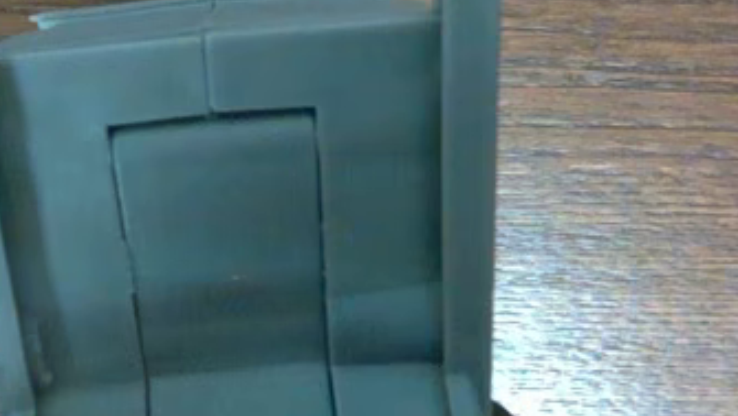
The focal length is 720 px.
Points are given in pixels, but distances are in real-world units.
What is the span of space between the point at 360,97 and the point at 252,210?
0.016 m

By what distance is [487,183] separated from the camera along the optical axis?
0.247ft

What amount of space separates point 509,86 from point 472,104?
59 millimetres

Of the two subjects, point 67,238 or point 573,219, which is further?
point 573,219

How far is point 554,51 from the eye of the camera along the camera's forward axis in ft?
0.419

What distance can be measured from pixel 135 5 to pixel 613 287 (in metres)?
0.102

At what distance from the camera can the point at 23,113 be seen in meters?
0.065

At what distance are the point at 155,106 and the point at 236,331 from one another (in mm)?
27

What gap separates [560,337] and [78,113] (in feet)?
0.361

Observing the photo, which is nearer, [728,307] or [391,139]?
[391,139]

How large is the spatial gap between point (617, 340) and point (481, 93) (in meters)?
0.095

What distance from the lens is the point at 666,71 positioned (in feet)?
0.436

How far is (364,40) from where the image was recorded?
0.069m

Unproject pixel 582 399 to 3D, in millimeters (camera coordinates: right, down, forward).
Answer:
(42, 38, 154)

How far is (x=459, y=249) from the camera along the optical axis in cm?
7.8

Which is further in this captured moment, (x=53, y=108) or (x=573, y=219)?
(x=573, y=219)

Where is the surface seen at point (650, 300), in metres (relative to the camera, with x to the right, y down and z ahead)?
(0.053, 0.018, 0.149)

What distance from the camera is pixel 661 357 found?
0.154 m

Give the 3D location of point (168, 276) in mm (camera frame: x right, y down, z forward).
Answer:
(-21, 7, 75)

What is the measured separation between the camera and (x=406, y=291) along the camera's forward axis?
0.080 m

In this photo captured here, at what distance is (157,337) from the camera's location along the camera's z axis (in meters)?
0.077
